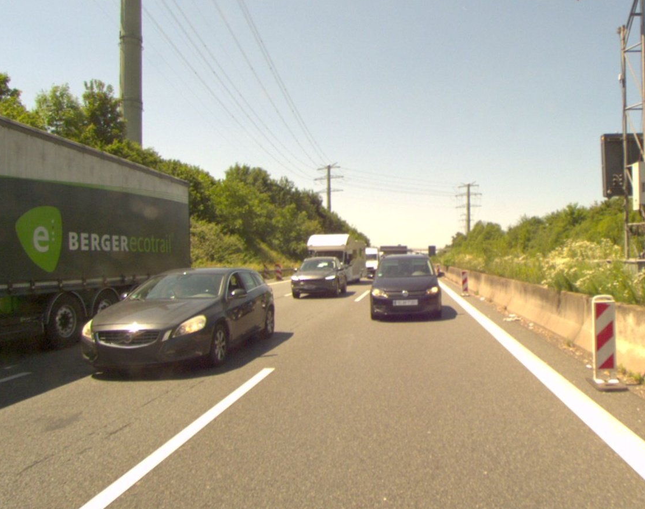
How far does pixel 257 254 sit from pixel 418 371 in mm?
55188

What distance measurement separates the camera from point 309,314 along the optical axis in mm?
16144

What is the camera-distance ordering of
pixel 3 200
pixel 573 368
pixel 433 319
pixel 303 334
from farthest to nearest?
1. pixel 433 319
2. pixel 303 334
3. pixel 3 200
4. pixel 573 368

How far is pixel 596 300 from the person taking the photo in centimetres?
745

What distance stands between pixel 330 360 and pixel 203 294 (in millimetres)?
3093

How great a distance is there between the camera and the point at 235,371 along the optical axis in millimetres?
8288

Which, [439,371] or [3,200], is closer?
[439,371]

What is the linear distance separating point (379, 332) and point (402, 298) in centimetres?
128

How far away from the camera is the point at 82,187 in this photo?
36.9ft

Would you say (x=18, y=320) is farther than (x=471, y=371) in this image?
Yes

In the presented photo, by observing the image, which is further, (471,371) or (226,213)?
(226,213)

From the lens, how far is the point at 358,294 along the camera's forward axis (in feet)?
78.8

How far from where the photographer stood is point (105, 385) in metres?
7.76

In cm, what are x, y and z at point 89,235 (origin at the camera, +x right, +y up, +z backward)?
(-442, 37, -1135)

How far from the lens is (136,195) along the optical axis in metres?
13.2

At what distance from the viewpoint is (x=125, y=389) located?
7573mm

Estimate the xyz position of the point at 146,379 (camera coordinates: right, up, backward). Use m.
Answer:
(-2.18, -1.63, -7.33)

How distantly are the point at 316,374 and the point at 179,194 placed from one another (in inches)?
365

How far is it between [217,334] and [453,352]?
12.5 feet

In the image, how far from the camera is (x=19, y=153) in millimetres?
9621

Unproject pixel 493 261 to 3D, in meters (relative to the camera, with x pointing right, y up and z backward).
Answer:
(6.74, -0.28, -19.58)

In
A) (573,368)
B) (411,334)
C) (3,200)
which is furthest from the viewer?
(411,334)

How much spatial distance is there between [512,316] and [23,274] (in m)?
10.3
